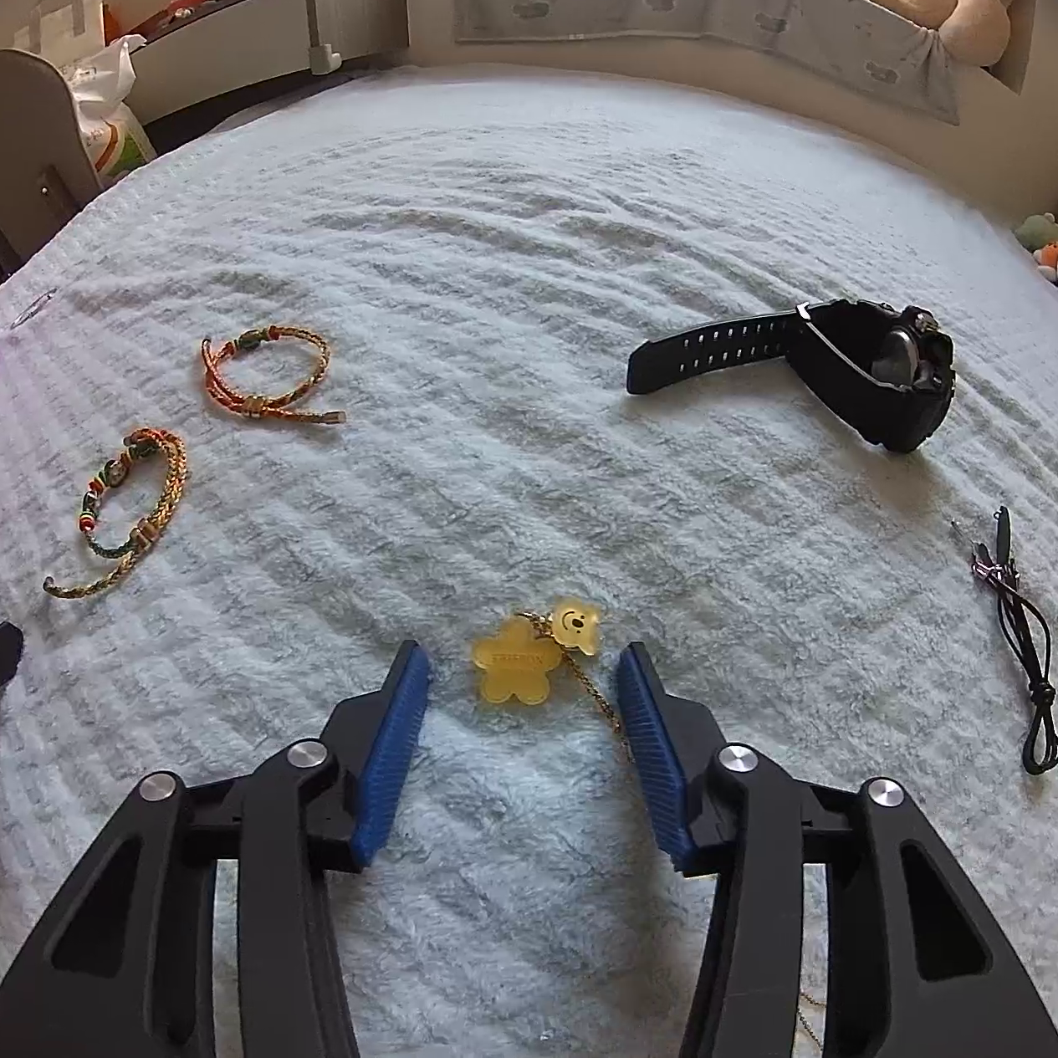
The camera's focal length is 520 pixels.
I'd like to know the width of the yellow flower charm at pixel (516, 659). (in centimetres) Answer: 2.0 centimetres.
